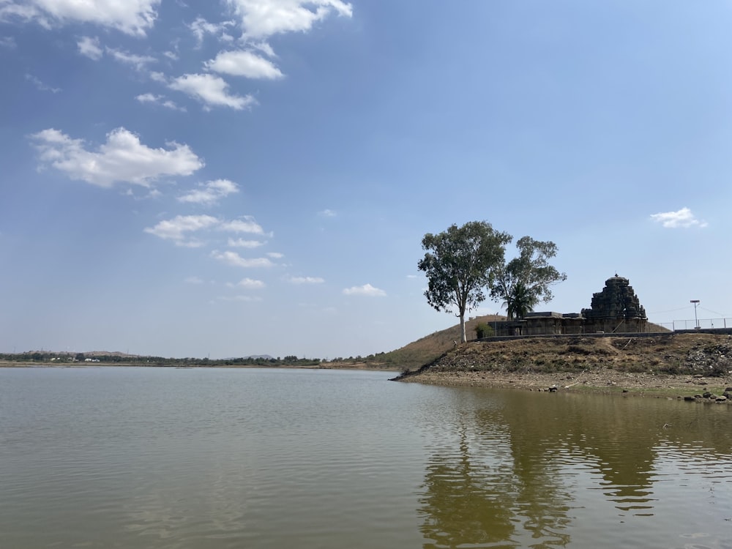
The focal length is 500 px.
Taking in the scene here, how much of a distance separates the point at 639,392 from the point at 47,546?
1682 inches

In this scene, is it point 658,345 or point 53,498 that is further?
point 658,345

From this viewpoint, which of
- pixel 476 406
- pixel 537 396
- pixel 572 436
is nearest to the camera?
pixel 572 436

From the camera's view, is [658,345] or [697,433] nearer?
[697,433]

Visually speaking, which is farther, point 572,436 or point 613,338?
point 613,338

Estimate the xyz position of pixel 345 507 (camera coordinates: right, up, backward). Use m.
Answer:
(-0.51, -5.85, -12.52)

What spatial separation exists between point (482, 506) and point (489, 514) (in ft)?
2.26

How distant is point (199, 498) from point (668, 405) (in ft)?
105

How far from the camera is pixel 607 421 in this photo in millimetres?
26594

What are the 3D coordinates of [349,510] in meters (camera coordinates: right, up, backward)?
(-0.41, -5.82, -12.29)

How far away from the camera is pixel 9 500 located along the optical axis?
43.0ft

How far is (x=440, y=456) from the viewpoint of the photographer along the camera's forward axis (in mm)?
18703

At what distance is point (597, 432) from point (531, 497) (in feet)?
39.0

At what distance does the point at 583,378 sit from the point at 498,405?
2037 cm

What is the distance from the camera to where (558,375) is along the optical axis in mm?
55344

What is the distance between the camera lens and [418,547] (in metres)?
9.90

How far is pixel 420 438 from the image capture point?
22.5m

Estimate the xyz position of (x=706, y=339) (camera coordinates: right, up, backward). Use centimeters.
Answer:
(3719, -707, -5444)

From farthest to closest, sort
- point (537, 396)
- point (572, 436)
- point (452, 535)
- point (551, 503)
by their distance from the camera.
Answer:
point (537, 396) → point (572, 436) → point (551, 503) → point (452, 535)

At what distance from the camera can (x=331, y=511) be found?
12.2 meters

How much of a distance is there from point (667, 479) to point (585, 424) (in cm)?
1086

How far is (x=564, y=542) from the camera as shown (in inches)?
402

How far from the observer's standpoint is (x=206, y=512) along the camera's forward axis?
1215 cm
